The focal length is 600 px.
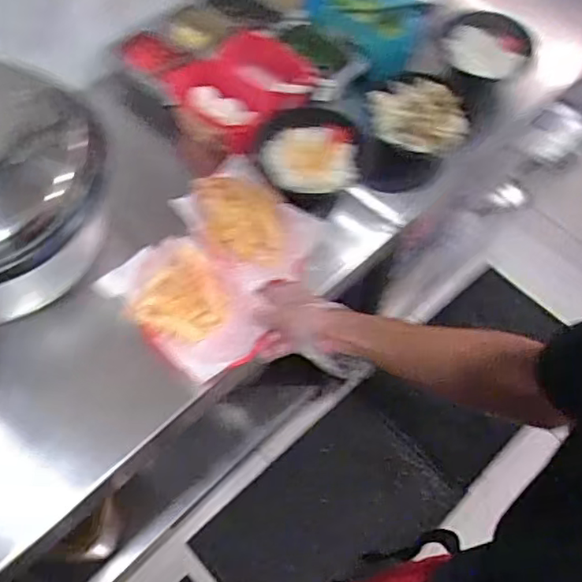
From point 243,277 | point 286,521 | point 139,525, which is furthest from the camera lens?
point 286,521

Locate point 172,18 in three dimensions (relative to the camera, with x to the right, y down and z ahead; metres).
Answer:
(-0.221, -0.508, 1.116)

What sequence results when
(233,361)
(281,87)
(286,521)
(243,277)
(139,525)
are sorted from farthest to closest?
(286,521) → (139,525) → (281,87) → (243,277) → (233,361)

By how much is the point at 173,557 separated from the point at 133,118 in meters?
1.01

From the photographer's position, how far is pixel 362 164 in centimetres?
96.9

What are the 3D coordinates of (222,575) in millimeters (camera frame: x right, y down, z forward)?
(-163, 679, 1430)

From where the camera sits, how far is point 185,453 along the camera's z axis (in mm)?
1372

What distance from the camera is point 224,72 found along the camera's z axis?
3.406 feet

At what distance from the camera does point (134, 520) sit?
1.31 m

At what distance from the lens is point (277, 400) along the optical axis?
149.2cm

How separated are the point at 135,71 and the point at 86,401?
22.47 inches

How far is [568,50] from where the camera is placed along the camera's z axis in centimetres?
115.5

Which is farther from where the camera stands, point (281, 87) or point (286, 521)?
point (286, 521)

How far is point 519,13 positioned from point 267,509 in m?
1.39

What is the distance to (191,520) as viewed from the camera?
1.45 m

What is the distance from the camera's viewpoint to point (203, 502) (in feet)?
4.76

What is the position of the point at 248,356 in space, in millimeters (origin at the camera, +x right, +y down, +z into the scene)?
(-57, 88, 800)

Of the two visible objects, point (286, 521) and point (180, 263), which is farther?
point (286, 521)

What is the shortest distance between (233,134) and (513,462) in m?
1.08

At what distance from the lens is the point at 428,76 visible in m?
1.03

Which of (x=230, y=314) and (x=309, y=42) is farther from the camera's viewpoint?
(x=309, y=42)

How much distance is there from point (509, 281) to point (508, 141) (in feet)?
2.73

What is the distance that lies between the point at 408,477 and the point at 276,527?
14.17 inches
